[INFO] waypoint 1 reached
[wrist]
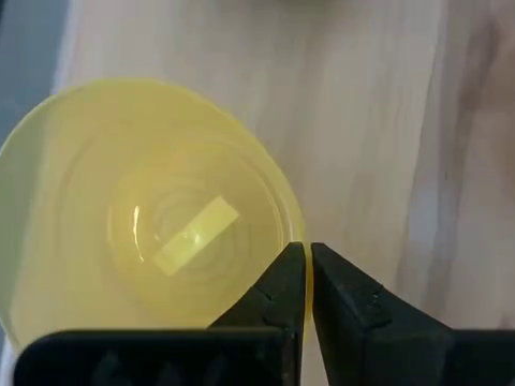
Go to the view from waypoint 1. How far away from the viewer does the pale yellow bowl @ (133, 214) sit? about 16.5 cm
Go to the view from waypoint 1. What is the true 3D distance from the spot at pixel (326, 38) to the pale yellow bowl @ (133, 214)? about 12.8 cm
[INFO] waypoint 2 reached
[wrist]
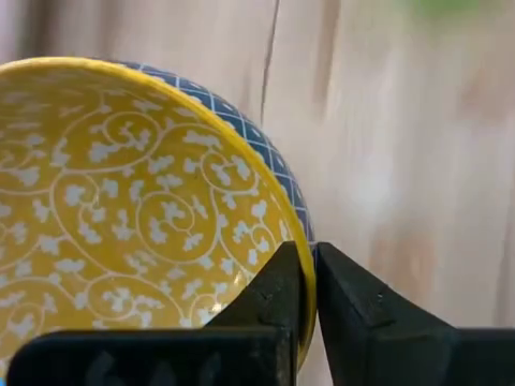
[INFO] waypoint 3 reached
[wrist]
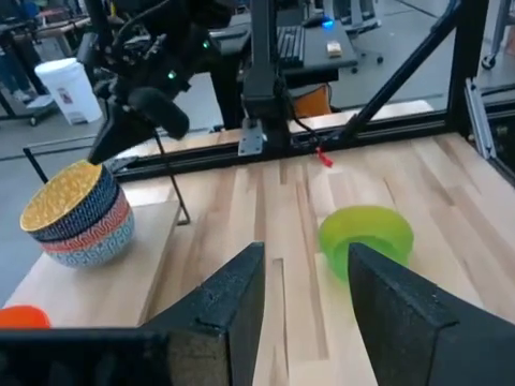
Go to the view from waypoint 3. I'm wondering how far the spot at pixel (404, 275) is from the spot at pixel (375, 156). about 61.4 cm
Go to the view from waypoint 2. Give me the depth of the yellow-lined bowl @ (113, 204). about 14.8 cm
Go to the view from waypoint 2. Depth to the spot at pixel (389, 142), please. about 23.8 cm
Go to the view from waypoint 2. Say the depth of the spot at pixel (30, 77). about 10.5 cm
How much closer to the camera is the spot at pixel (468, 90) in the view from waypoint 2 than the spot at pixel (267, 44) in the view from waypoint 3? 39.1 cm
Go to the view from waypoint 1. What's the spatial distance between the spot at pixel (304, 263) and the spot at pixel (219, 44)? about 13.9 cm
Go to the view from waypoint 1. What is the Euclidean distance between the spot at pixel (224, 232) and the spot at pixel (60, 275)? about 7.8 cm
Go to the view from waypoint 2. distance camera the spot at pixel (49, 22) about 27.7 cm
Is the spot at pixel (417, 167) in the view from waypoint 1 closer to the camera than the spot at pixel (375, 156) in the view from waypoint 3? yes
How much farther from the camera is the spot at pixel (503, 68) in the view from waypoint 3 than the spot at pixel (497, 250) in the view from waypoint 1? 277.6 cm
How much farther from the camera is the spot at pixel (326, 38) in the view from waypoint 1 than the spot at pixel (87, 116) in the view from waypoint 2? 4.8 cm
